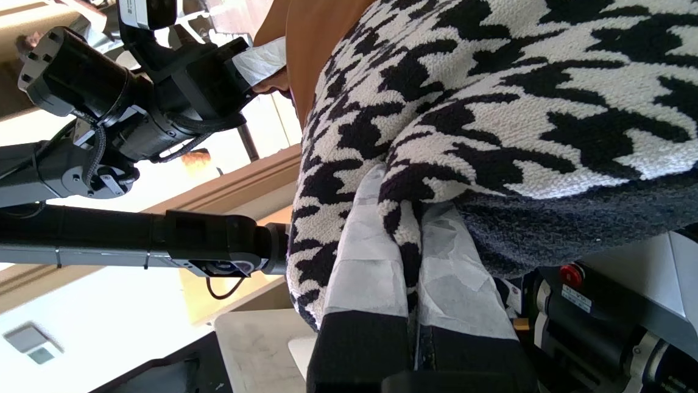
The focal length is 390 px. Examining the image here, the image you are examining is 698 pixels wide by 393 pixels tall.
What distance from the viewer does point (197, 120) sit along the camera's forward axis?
14.96 inches

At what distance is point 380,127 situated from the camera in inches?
5.59

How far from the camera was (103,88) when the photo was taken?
0.38m

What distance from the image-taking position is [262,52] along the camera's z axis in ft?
1.11

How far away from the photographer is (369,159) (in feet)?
0.48

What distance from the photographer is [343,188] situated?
0.14 metres

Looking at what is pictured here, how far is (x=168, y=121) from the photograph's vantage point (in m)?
0.39

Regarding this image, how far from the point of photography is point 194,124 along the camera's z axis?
1.255 feet

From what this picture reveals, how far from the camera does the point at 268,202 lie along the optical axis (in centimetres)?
152.6
